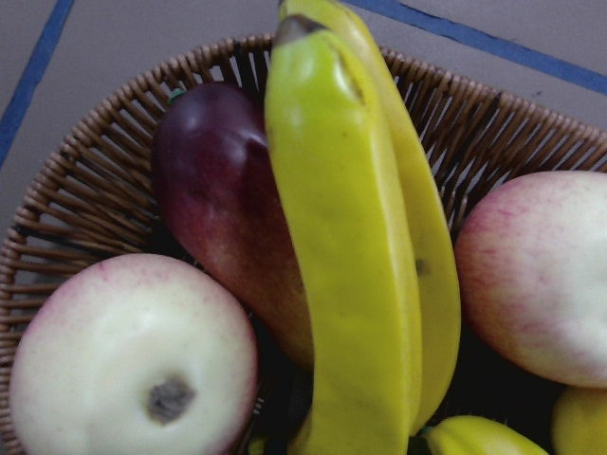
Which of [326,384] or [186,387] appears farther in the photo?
[186,387]

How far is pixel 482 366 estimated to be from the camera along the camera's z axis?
20.2cm

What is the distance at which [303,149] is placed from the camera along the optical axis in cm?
9.5

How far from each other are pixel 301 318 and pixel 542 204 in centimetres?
8.8

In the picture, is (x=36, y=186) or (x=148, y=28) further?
(x=148, y=28)

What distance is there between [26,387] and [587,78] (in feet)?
0.911

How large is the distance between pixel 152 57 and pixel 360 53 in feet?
0.496

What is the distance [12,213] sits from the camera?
0.209m

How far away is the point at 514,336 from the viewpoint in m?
0.144

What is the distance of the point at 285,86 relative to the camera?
0.096 m

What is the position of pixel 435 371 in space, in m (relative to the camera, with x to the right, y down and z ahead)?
(0.042, 0.046, 0.139)

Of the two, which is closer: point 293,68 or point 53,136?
point 293,68

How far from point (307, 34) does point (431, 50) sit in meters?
0.152

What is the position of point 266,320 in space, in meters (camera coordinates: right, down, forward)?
(-0.014, 0.034, 0.157)

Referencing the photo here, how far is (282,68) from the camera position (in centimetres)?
9.8

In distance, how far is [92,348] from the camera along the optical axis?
0.419 ft

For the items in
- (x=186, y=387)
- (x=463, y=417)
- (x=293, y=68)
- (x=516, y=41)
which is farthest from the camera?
(x=516, y=41)

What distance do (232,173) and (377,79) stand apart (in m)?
0.058

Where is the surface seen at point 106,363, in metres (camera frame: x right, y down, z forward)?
(-0.057, 0.040, 0.126)

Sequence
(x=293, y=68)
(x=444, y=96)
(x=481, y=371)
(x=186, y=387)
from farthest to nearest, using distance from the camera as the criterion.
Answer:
1. (x=481, y=371)
2. (x=444, y=96)
3. (x=186, y=387)
4. (x=293, y=68)

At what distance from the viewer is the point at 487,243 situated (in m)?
0.149

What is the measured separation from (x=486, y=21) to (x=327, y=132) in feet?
0.604

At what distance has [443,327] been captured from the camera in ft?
0.447
